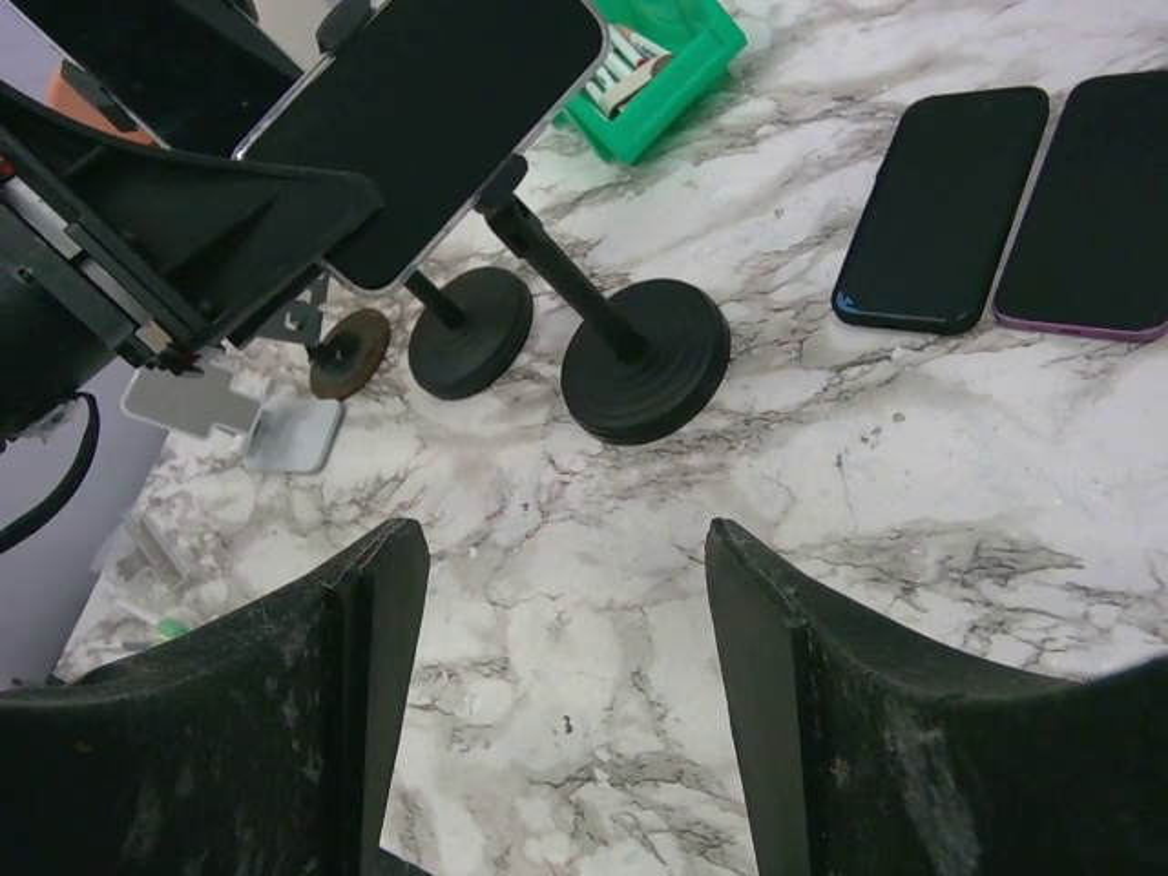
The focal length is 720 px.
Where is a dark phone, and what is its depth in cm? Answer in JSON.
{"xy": [931, 238], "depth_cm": 37.4}
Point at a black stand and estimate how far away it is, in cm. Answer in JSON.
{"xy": [646, 360], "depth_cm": 43.2}
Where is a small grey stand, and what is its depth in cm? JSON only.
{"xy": [289, 433], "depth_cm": 62.3}
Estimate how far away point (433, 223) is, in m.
0.283
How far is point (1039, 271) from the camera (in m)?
0.338
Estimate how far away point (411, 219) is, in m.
0.280
